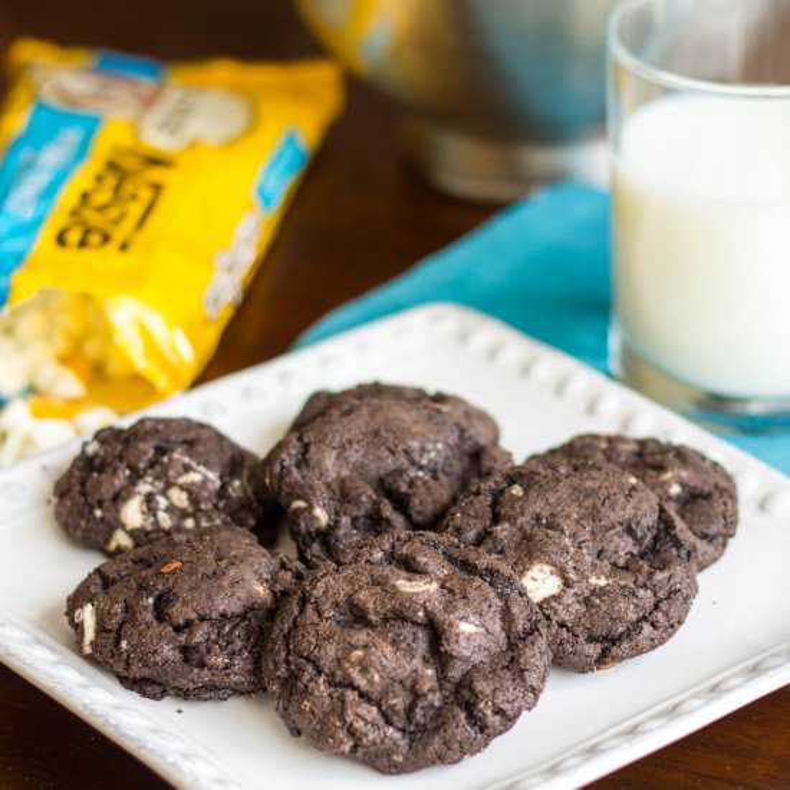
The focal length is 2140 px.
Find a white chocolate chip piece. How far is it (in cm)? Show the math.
Position in the image: (86, 626)
Edge pixels: (86, 603), (86, 654)
Span in pixels = 654 − 603 = 51 px
True span ≈ 1.3 cm
Distance = focal length × true span / span in pixels = 2140 × 1.3 / 51 = 54.5 cm
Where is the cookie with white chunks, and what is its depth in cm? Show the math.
Position in the image: (407, 652)
Edge pixels: (266, 675), (542, 632)
Span in pixels = √((542 − 266)² + (675 − 632)²) = 279 px
True span ≈ 6.8 cm
Distance = focal length × true span / span in pixels = 2140 × 6.8 / 279 = 52.2 cm
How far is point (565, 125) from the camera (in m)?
0.82
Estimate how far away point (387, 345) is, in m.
0.71
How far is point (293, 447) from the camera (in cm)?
60.2
